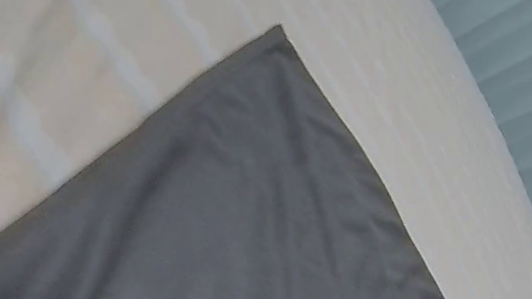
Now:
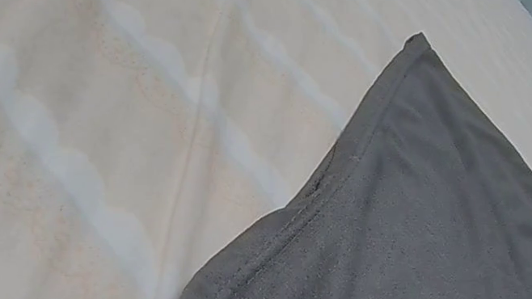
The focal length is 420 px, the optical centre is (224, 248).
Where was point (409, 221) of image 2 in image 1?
[202, 207]
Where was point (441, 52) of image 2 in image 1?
[301, 44]
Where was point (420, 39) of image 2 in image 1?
[278, 29]
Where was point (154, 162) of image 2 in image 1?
out of view
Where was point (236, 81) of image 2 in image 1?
[42, 58]
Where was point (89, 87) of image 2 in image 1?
out of view
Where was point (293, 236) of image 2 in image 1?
[58, 213]
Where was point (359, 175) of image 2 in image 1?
[152, 159]
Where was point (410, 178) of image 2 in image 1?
[216, 165]
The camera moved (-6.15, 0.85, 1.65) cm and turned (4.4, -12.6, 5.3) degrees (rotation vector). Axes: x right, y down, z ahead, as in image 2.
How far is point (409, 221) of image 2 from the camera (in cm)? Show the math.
Match in image 1: (202, 207)
Lens distortion: too large to triangulate
Estimated depth: about 21.4 cm
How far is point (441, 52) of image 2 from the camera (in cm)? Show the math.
Match in image 1: (301, 44)
Lens distortion: too large to triangulate
Estimated depth: about 35.7 cm
